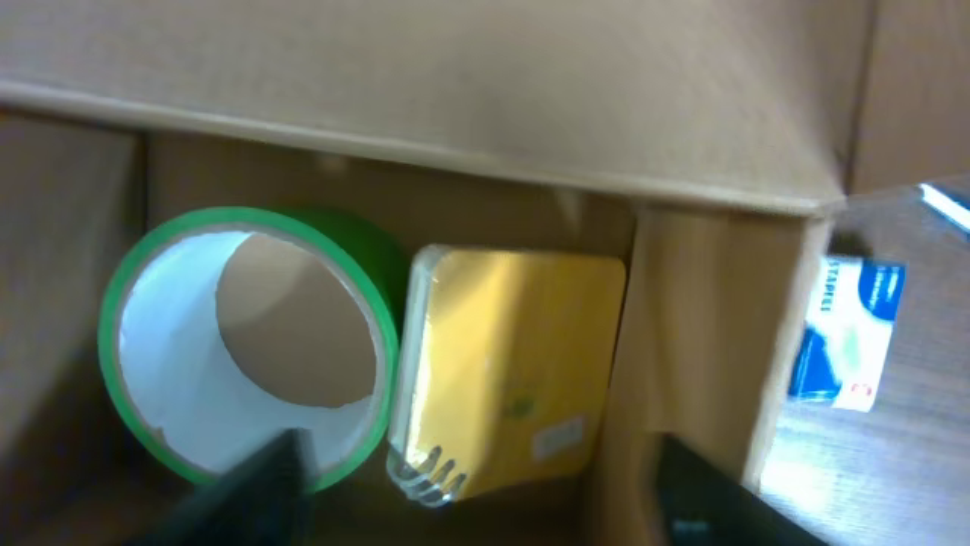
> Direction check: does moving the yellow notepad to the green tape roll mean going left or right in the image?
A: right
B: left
B
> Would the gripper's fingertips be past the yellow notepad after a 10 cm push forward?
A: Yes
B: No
A
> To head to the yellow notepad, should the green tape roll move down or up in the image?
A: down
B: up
B
